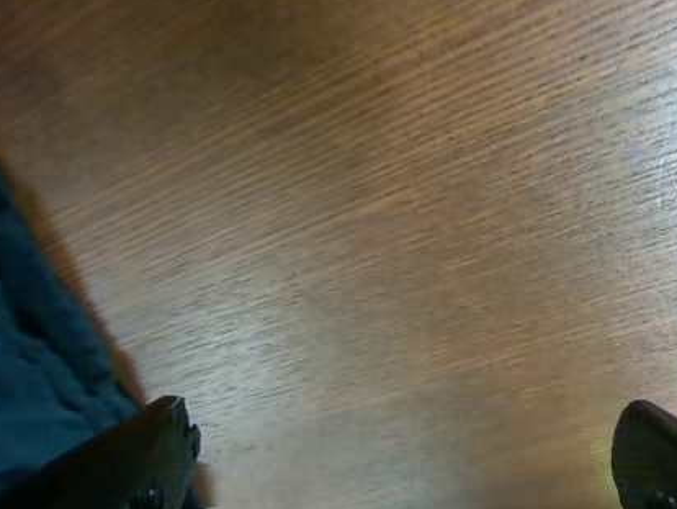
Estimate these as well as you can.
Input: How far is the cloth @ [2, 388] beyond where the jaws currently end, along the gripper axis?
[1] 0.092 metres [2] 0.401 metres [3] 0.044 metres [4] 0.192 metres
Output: 1
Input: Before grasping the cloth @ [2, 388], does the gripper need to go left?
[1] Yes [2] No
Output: 1
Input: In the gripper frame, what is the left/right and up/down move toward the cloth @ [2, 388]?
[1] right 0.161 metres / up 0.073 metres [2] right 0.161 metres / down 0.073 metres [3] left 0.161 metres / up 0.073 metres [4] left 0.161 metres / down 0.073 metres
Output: 4
